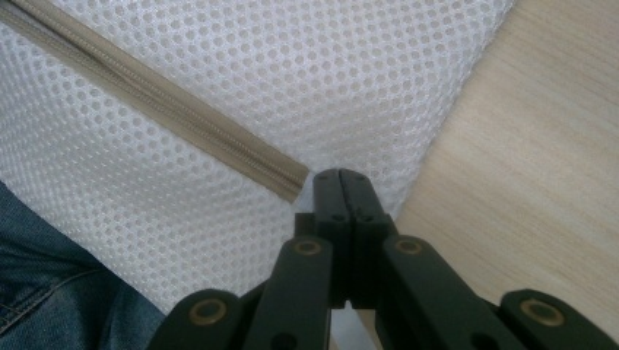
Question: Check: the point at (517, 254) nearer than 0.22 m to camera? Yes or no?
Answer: yes

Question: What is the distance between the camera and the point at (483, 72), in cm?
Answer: 10.3 cm

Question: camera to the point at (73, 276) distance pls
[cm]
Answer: 21.3 cm

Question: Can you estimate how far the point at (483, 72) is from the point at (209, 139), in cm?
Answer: 9.2 cm

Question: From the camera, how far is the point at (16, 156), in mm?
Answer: 130 mm

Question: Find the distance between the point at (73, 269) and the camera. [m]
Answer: 0.219 m

